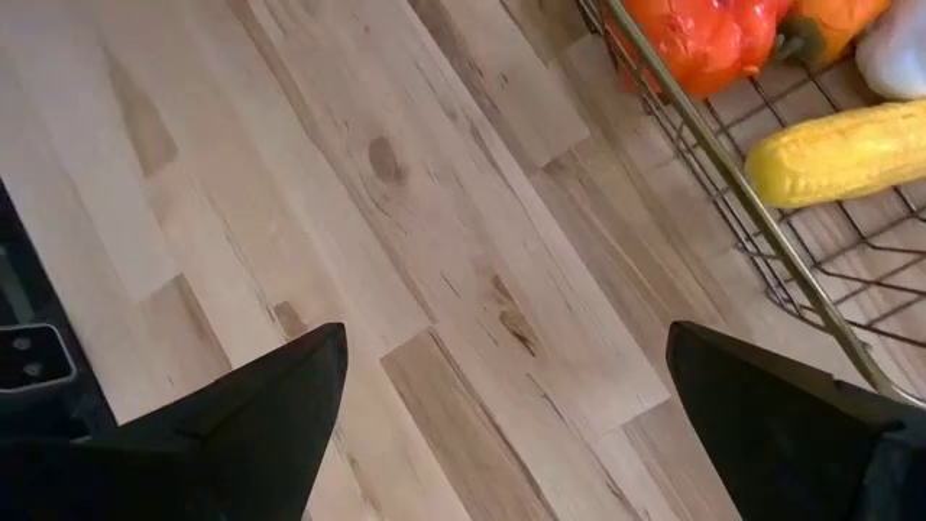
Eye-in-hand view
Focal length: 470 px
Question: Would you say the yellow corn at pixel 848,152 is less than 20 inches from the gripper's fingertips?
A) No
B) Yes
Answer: B

